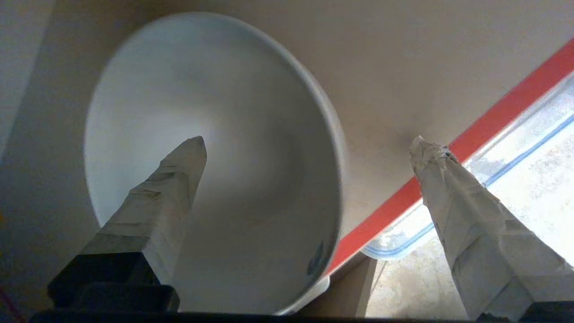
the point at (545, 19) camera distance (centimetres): 10.2
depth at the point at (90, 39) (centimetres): 19.7
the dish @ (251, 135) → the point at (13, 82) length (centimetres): 23.2
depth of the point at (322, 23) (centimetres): 12.6
